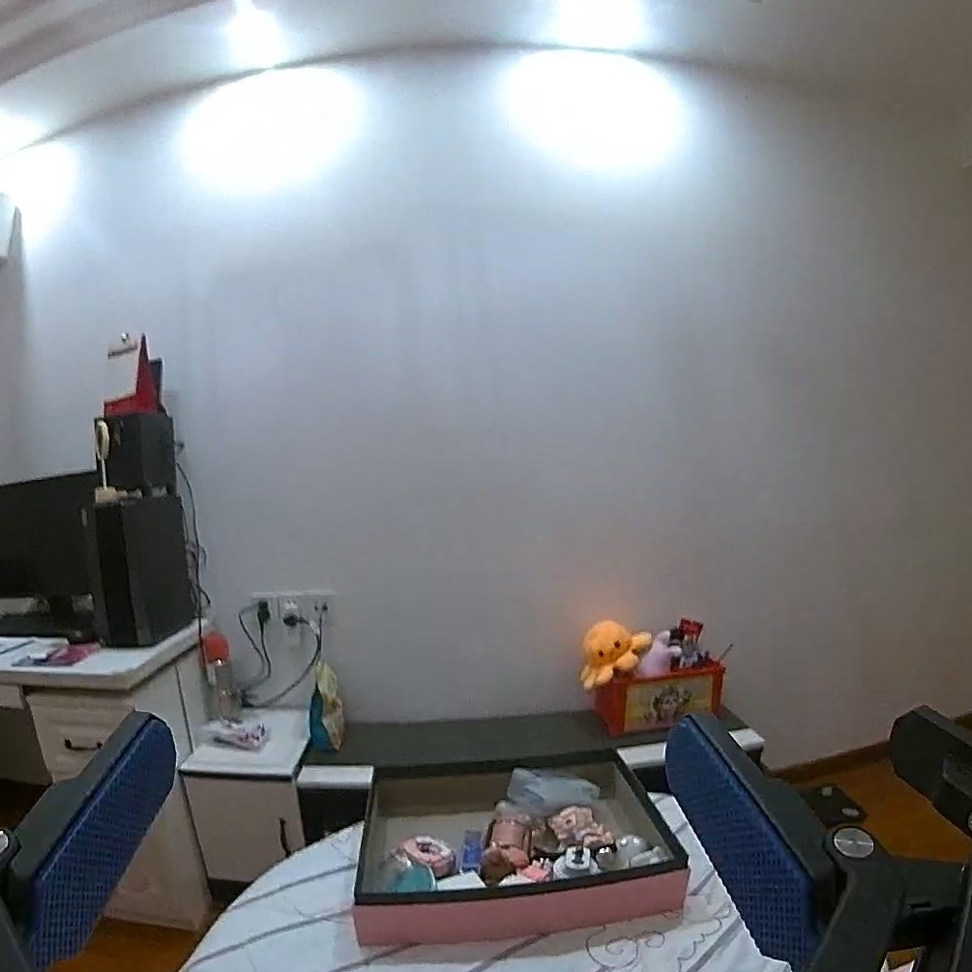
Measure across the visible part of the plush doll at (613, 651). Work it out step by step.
Physical size ≈ 15.4 cm
Opposite edges: (602, 685), (622, 627)
Size in the image = √((622 − 602)² + (685 − 627)²) = 61 px
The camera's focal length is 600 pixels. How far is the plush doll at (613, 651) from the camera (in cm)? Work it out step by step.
Distance from the camera = focal length × physical size / size in the image = 600 × 15.4 / 61 = 151.5 cm
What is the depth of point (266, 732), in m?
1.457
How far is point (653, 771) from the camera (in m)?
1.245
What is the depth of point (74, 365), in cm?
159.1
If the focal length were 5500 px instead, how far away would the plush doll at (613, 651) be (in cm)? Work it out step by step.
Distance from the camera = focal length × physical size / size in the image = 5500 × 15.4 / 61 = 1388.5 cm
